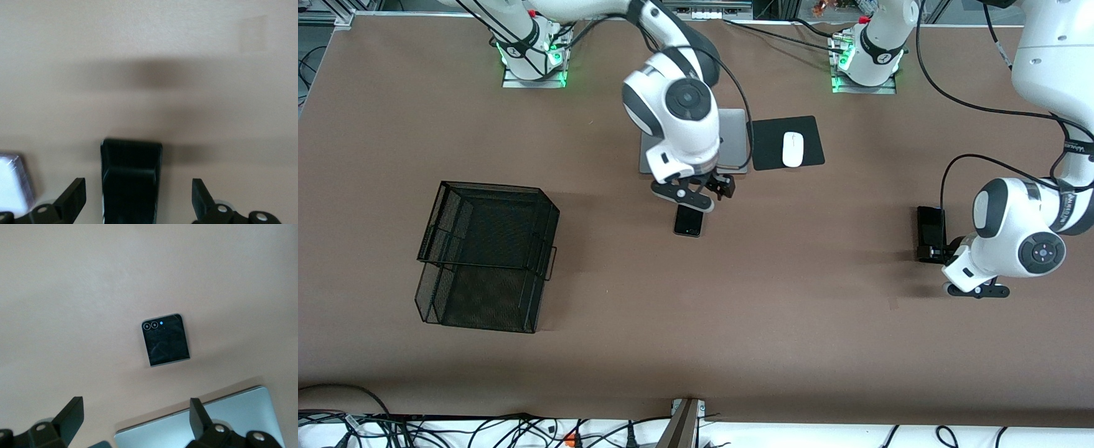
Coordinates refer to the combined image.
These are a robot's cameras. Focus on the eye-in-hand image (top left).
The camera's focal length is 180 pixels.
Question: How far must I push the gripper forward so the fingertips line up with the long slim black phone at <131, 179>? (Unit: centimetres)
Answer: 4.0 centimetres

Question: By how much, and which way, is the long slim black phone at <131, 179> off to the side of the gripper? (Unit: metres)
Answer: 0.011 metres to the left

